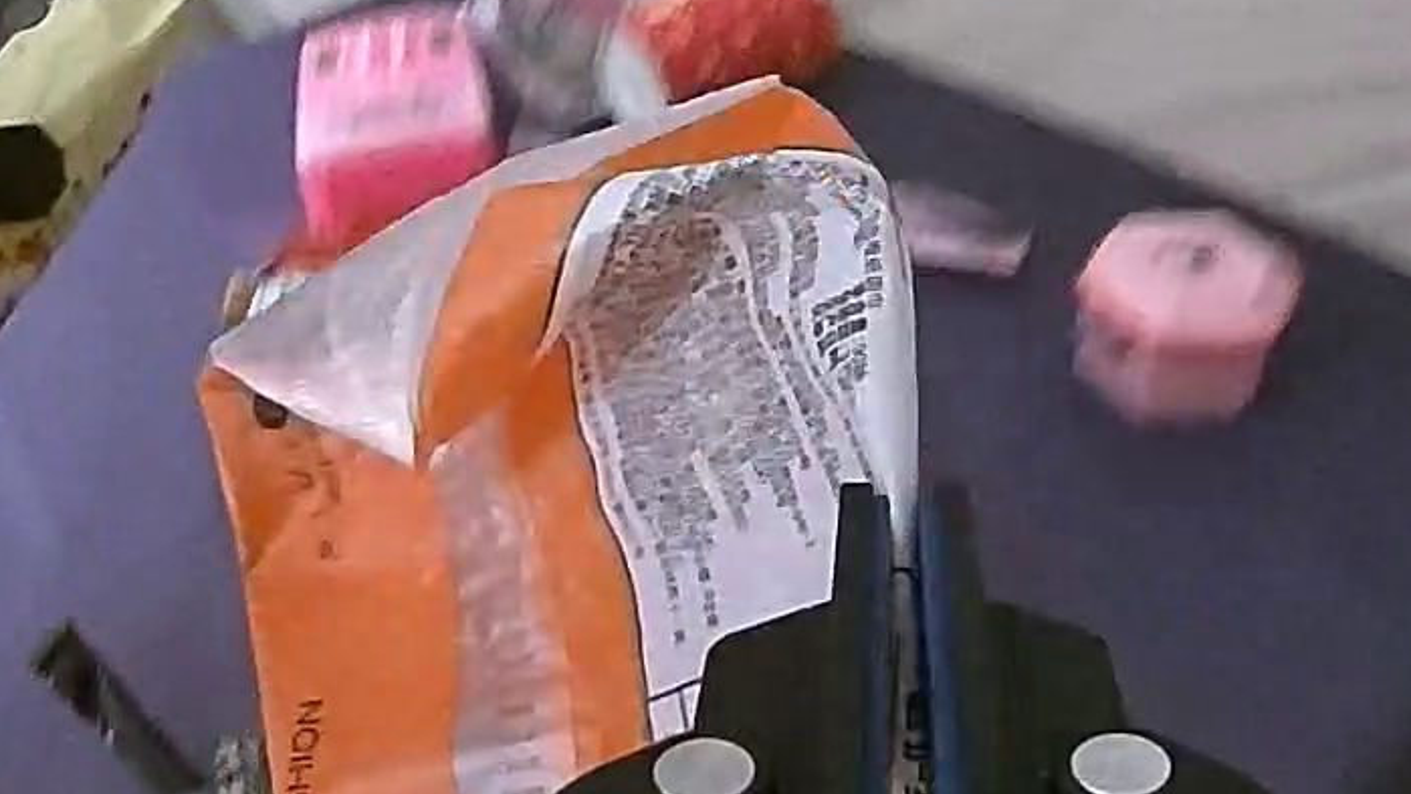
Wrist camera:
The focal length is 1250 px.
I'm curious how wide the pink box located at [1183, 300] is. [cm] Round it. Around 6 cm.
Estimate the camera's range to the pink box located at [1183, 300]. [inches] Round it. Around 14 in.
